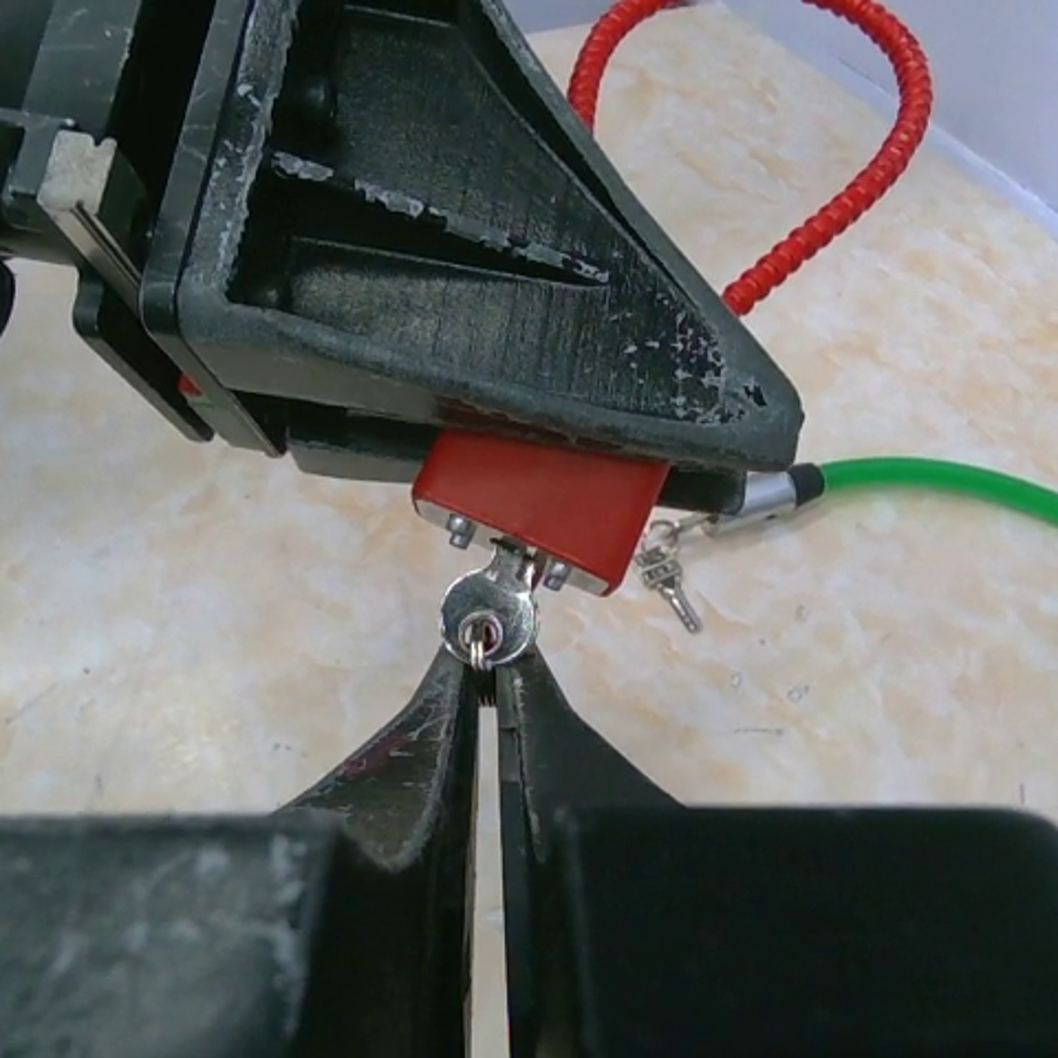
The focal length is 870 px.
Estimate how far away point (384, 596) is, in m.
0.34
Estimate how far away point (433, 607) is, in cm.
34.5
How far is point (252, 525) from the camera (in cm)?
35.7
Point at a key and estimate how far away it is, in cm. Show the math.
Position in the image: (488, 607)
Opposite edges: (453, 654), (539, 568)
Apparent size = √((539 - 453)² + (654 - 568)²) = 122 px
True size ≈ 1.8 cm
Distance = focal length × true size / apparent size = 870 × 1.8 / 122 = 12.8 cm
